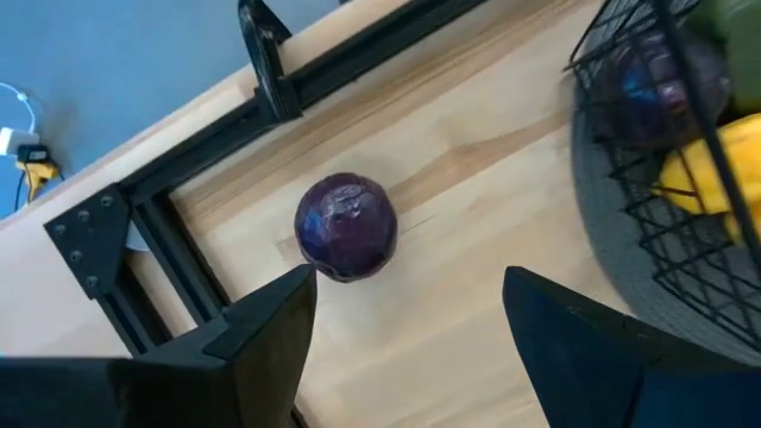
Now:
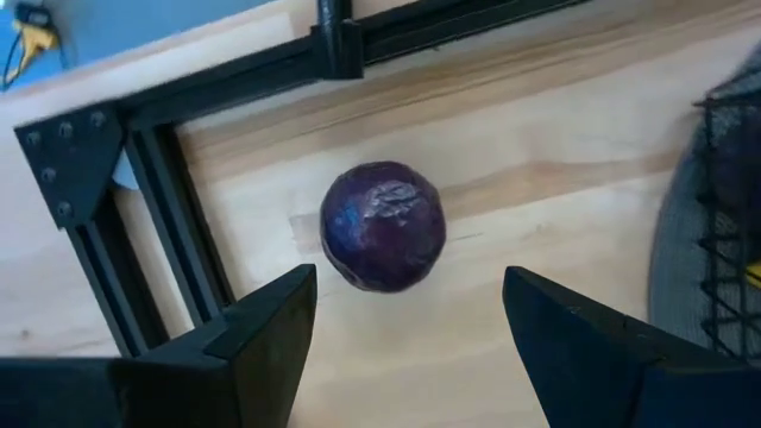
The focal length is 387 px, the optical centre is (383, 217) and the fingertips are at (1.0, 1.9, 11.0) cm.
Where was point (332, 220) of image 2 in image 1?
[303, 228]
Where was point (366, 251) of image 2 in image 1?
[332, 242]
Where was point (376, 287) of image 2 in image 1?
[350, 274]
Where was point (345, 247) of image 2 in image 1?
[315, 245]
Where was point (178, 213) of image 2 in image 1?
[185, 263]
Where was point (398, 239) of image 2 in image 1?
[355, 227]
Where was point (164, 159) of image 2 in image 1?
[165, 221]
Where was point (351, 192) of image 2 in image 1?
[311, 202]
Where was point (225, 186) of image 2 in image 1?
[218, 231]
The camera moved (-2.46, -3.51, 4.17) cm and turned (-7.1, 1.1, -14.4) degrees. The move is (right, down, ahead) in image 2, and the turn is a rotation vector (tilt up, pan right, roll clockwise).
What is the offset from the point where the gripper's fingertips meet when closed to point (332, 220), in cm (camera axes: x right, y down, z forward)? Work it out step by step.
Match in image 1: (303, 228)
Lens distortion: small
Corrected for the turn = (303, 228) rotated by (7.1, -1.1, 14.4) degrees = (300, 159)
Parallax in y = 159 - 220 = -61 px
Pixels from centre = 159 - 217 = -58 px
Depth = (focal length * move down - pixels from centre * move ahead) / parallax = (387 * (-3.51) - (-58) * 4.17) / (-61) = (-1358.37 - (-241.86)) / (-61) = -1116.51 / (-61) = 18.3 cm
Right of the camera = (x - centre x) * depth / focal length = (332 - 383) * 18.3 / 387 = -2.4 cm
Down from the camera = (y - centre y) * depth / focal length = (220 - 217) * 18.3 / 387 = 0.1 cm
Offset = (right, down, depth) - fingertips = (-2.4, 0.1, 18.3) - (1.0, 1.9, 11.0) = (-3.4, -1.8, 7.3) cm
Between the fingers? no
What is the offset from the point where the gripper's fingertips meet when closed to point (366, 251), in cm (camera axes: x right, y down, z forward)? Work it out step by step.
Match in image 1: (332, 242)
Lens distortion: small
Corrected for the turn = (332, 242) rotated by (7.1, -1.1, 14.4) degrees = (326, 180)
Parallax in y = 180 - 251 = -71 px
Pixels from centre = 180 - 217 = -37 px
Depth = (focal length * move down - pixels from centre * move ahead) / parallax = (387 * (-3.51) - (-37) * 4.17) / (-71) = (-1358.37 - (-154.29)) / (-71) = -1204.08 / (-71) = 17.0 cm
Right of the camera = (x - centre x) * depth / focal length = (366 - 383) * 17.0 / 387 = -0.7 cm
Down from the camera = (y - centre y) * depth / focal length = (251 - 217) * 17.0 / 387 = 1.5 cm
Offset = (right, down, depth) - fingertips = (-0.7, 1.5, 17.0) - (1.0, 1.9, 11.0) = (-1.7, -0.4, 6.0) cm
Between the fingers? no
